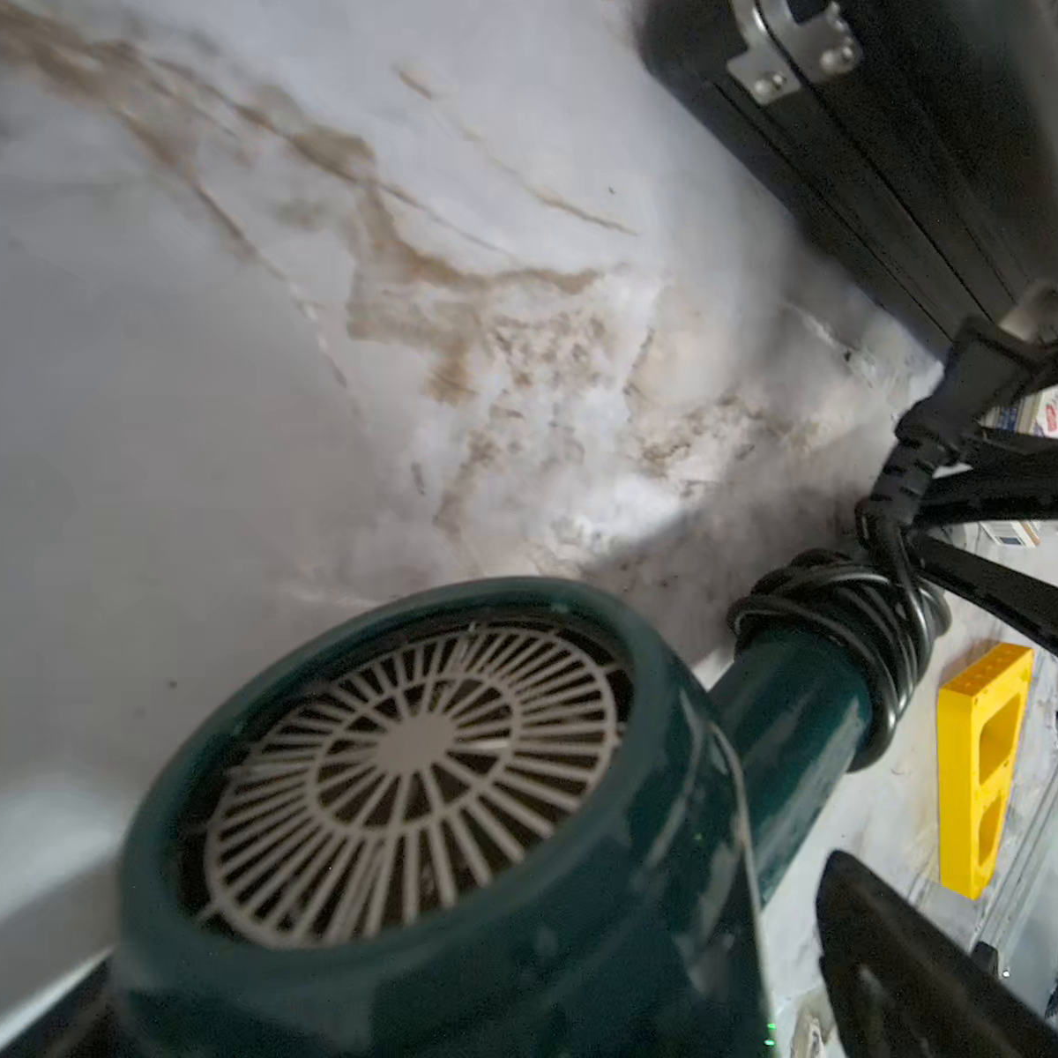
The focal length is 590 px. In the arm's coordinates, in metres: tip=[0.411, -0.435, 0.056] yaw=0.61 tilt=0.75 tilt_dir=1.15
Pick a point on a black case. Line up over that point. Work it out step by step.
Black case: at (934, 156)
Spot straight below the gripper: (438, 804)
Error right in the image ≈ 0.103 m
Error up in the image ≈ 0.128 m
Image right, in the arm's axes = (cos(yaw), sin(yaw)) = (cos(0.61), sin(0.61)) = (0.820, 0.573)
Image up, in the arm's axes = (-sin(yaw), cos(yaw)) = (-0.573, 0.820)
Move = error right · image right + error up · image up = 0.103 · (0.820, 0.573) + 0.128 · (-0.573, 0.820) = (0.011, 0.164) m
New position = tip + move = (0.411, -0.435) + (0.011, 0.164) = (0.422, -0.271) m
Length of the move = √(0.011² + 0.164²) = 0.164 m
Lined up before moving (within 0.02 m)? 0.164 ≥ 0.02, so no
